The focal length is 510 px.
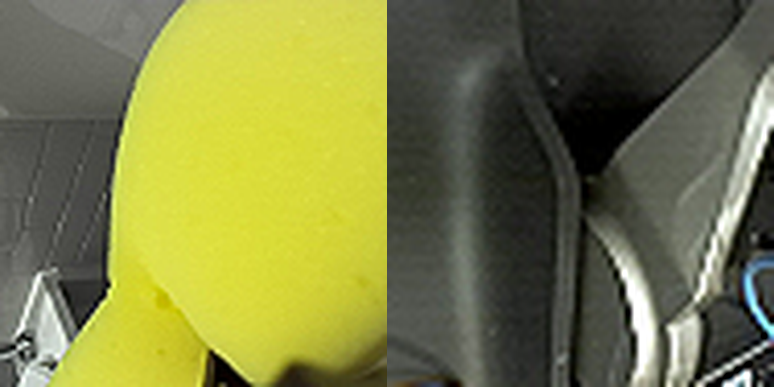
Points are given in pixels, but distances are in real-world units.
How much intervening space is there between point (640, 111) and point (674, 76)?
3.5 centimetres

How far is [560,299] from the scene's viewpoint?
9.69 inches

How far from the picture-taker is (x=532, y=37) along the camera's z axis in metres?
0.279

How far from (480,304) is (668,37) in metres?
0.198

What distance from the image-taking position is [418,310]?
0.253 m

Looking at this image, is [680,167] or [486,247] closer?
[680,167]

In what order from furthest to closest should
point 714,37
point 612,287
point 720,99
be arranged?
point 714,37 > point 612,287 > point 720,99

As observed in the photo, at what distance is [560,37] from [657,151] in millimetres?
111

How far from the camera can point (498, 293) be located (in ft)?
0.859

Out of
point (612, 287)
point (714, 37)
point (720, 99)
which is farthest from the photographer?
point (714, 37)

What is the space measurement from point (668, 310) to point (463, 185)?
0.109m

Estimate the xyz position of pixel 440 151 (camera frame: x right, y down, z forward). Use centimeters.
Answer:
(-5.9, -1.8, 24.1)

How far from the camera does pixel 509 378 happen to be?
279 mm

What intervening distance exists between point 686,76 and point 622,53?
2.15 inches

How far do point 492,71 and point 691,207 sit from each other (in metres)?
0.109

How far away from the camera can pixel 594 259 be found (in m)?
0.239

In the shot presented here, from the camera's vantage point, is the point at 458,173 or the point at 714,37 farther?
the point at 714,37

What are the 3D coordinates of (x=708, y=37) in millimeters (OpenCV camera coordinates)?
(88, -108, 345)

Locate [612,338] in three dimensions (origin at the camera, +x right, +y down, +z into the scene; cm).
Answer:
(1.5, 6.9, 24.0)

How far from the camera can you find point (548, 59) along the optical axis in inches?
11.28

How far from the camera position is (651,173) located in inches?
8.39

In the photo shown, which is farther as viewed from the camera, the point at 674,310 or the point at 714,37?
the point at 714,37

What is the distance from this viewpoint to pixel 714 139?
0.615 ft
